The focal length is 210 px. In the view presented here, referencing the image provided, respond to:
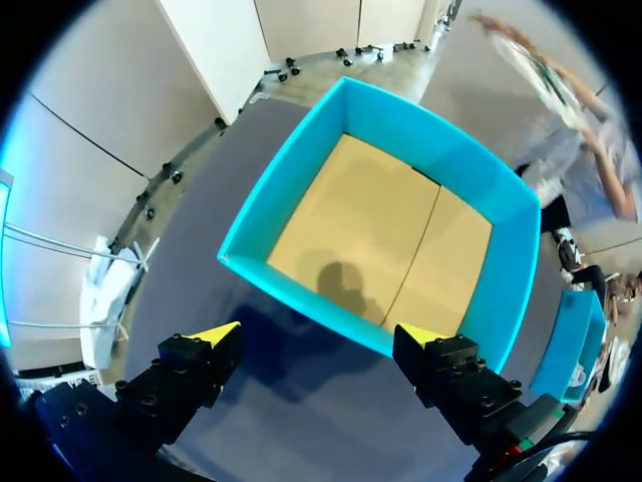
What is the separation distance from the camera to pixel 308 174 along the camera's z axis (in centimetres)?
31.8

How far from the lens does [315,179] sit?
35.3 centimetres

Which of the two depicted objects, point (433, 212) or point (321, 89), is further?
point (321, 89)

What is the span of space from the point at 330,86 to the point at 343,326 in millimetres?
1799

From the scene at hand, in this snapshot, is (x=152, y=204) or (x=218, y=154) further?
(x=152, y=204)

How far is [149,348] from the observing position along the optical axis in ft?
1.043

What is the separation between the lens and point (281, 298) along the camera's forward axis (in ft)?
0.623

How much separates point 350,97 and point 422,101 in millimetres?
1197

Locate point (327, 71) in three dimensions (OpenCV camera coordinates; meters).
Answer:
(0.073, -1.531, 1.404)

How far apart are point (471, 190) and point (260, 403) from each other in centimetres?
53.8

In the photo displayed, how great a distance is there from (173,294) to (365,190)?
0.410m

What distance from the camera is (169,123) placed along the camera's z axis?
89.1cm

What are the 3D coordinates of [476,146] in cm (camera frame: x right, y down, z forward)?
(22.1, -14.0, 21.2)

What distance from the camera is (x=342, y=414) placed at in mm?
288

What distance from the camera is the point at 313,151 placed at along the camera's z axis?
0.940 feet

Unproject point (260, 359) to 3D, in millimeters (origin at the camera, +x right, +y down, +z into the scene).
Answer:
(-99, 192, 312)

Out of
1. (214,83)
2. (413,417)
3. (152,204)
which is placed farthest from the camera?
(152,204)

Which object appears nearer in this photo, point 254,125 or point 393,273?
point 393,273

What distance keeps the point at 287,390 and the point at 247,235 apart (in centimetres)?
26.9

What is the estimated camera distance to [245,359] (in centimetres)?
31.2

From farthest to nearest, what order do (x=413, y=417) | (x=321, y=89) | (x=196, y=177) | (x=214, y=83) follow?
(x=321, y=89), (x=214, y=83), (x=196, y=177), (x=413, y=417)

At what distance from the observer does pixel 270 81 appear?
4.611 feet

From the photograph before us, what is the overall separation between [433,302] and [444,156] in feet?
0.793
